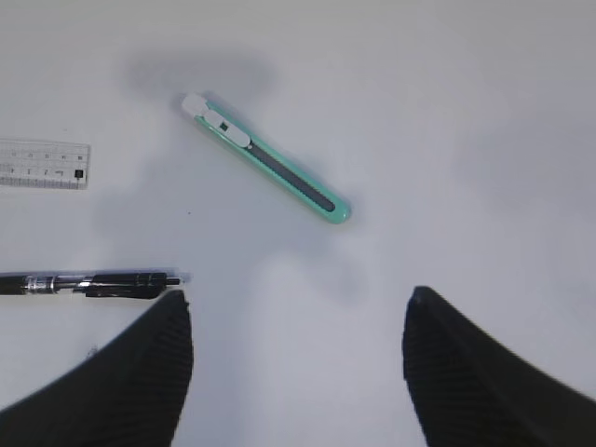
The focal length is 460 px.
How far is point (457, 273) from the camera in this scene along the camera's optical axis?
294 mm

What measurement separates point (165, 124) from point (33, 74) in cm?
9.4

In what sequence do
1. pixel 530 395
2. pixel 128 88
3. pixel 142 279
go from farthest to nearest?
1. pixel 128 88
2. pixel 142 279
3. pixel 530 395

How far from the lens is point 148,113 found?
0.304m

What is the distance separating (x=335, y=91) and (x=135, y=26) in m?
0.142

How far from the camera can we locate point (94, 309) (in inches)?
11.32

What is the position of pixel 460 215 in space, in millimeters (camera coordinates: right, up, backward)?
(104, -6, -299)

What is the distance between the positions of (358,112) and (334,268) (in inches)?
4.14

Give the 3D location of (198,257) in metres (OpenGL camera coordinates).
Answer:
(-0.065, -0.033, -0.293)

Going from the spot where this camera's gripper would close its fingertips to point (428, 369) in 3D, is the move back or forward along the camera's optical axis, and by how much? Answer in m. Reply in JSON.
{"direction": "back", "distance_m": 0.019}

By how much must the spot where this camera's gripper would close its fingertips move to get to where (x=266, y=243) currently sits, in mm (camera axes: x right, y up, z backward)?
(-20, 1, -173)

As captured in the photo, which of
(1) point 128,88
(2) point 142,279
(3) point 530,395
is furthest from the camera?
(1) point 128,88

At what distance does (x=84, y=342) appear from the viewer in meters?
0.285

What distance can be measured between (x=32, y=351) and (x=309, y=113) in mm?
230

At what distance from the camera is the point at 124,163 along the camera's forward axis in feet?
0.982

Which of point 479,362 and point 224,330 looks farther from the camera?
point 224,330

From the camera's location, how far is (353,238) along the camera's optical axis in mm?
295

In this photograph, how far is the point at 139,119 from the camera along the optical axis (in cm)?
30.3

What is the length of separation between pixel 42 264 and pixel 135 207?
67mm

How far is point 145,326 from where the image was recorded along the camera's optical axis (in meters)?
0.096

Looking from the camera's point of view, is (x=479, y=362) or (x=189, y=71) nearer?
(x=479, y=362)

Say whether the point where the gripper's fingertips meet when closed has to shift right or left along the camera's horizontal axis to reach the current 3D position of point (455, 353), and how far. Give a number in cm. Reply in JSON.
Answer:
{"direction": "right", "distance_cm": 3.1}

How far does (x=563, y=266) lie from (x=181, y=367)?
0.894 ft

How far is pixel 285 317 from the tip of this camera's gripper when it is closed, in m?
0.174

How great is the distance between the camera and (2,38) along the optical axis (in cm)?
30.9

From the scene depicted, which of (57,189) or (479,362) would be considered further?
(57,189)

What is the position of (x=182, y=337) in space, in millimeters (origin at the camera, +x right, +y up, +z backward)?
(-28, -31, -109)
